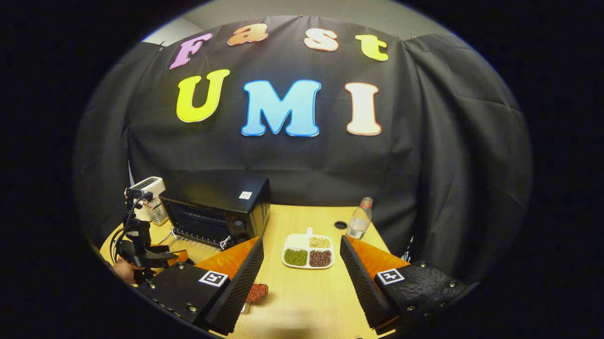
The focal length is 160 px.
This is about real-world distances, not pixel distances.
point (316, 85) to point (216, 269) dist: 0.727 m
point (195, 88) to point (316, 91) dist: 0.593 m
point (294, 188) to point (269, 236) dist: 0.279 m
